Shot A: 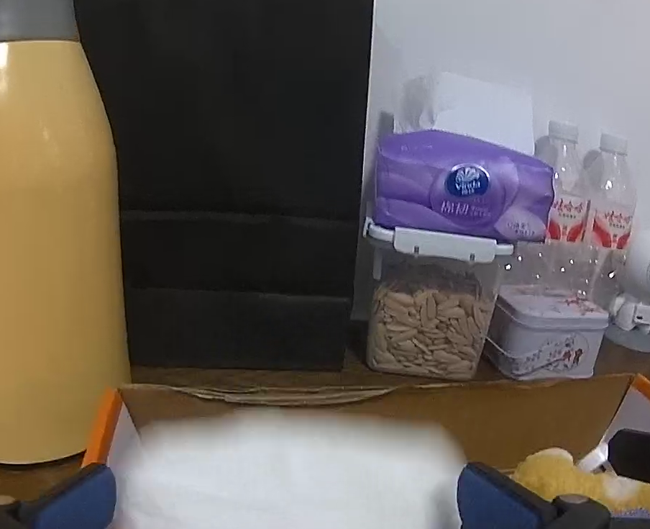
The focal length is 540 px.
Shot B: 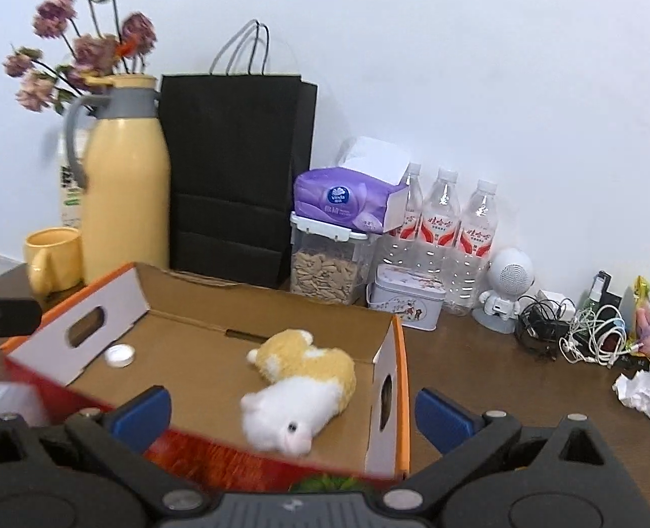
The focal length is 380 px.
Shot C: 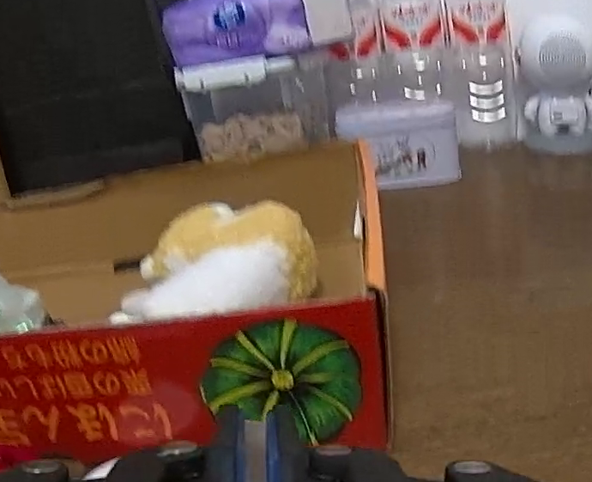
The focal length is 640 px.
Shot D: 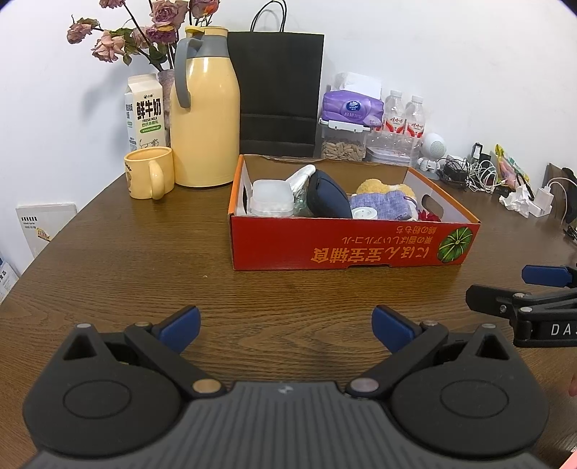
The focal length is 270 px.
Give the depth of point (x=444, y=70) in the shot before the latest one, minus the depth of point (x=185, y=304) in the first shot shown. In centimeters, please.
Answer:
17.7
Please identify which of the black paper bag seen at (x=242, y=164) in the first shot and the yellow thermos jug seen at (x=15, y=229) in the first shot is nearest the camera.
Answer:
yellow thermos jug
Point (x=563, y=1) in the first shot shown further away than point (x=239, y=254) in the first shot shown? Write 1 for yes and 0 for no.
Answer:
1
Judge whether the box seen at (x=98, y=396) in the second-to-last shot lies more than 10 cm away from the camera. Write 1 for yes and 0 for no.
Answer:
1
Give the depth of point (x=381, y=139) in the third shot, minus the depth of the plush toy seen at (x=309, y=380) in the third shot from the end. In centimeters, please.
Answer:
23.9
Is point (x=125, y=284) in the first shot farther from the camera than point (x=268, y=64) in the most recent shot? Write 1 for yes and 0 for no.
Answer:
0
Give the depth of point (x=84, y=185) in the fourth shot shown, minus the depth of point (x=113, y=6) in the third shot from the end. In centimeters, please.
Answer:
16.6
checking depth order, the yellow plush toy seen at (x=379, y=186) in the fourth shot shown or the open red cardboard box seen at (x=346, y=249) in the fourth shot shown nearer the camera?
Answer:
open red cardboard box
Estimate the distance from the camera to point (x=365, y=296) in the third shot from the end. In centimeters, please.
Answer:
57.0
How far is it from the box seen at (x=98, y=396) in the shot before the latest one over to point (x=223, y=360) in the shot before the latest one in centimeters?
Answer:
5.6
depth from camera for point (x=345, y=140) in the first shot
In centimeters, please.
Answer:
39.2
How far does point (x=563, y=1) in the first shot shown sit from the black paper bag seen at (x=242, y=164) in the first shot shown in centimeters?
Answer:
39.2
